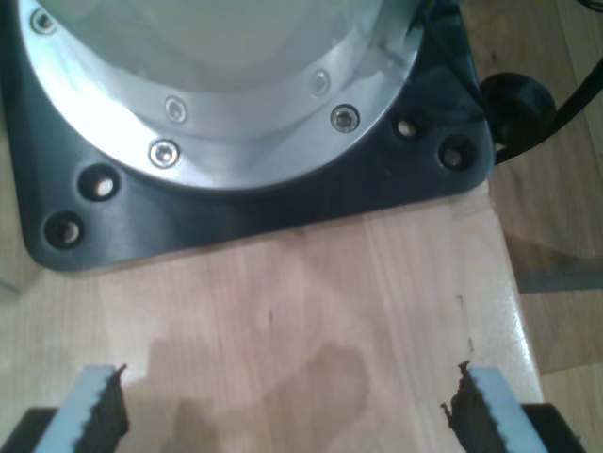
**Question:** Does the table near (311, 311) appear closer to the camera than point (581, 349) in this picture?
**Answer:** Yes.

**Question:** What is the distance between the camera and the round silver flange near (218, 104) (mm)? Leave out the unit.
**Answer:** 158

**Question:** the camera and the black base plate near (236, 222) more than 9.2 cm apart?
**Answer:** Yes.

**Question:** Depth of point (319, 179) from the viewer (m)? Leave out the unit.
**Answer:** 0.178

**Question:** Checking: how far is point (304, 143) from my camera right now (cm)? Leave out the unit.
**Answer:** 16.9

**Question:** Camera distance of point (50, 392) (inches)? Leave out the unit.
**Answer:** 6.8

